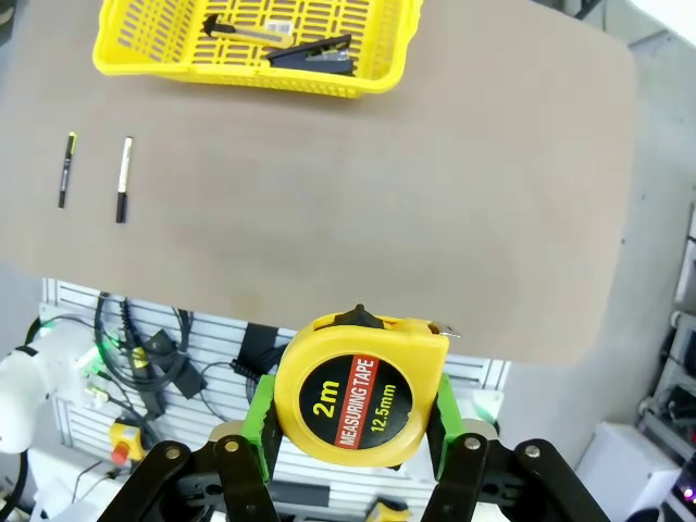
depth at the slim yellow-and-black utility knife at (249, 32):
19.3 in
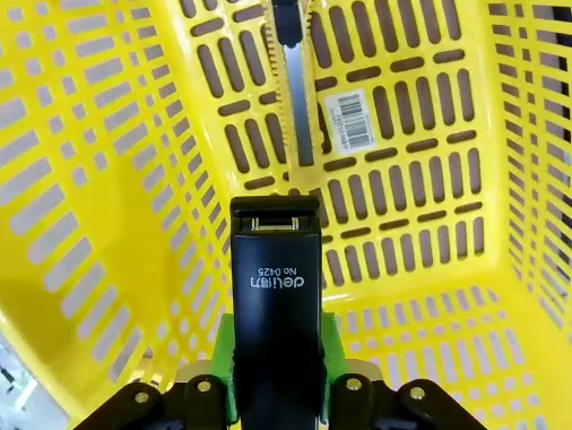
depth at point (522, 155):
8.6 in
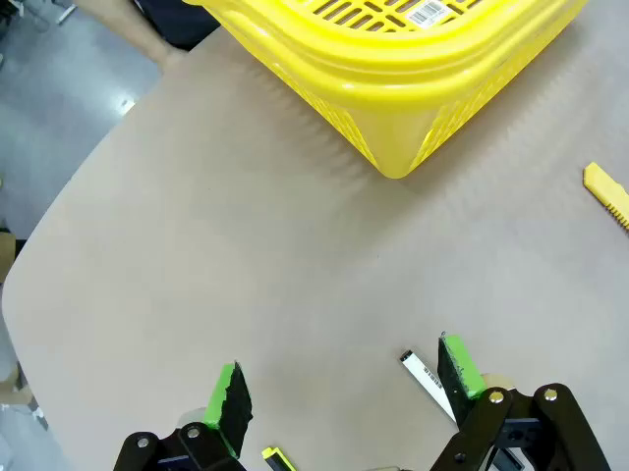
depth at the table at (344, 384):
9.2 in
